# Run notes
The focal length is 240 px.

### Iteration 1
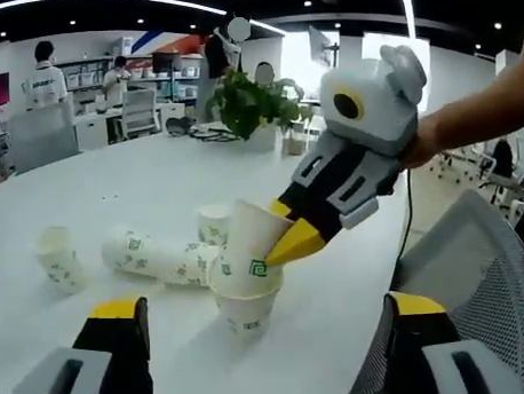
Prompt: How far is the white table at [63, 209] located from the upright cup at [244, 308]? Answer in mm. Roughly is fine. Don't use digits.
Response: Five hundred forty-one millimetres.

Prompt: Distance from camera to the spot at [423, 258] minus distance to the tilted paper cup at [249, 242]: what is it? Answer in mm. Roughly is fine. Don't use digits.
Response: One hundred twenty-two millimetres.


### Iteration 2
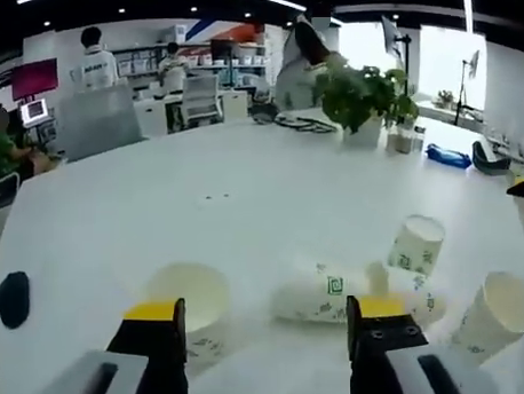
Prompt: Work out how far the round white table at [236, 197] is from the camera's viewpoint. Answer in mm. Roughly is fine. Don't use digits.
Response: Four hundred sixty-five millimetres.

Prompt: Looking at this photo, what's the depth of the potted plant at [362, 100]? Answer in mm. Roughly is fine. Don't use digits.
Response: Six hundred sixty-two millimetres.

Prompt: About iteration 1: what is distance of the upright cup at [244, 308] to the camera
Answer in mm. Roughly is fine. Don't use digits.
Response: Two hundred five millimetres.

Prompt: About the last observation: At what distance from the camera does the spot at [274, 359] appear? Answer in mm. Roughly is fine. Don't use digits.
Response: One hundred ninety millimetres.

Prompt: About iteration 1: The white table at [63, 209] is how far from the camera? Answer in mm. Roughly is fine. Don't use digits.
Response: Four hundred fifty-two millimetres.

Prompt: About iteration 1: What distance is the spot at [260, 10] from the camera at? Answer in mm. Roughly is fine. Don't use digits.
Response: Four thousand four hundred forty-four millimetres.

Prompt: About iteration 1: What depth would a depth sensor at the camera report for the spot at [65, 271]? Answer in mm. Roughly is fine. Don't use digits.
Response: Two hundred thirty-three millimetres.

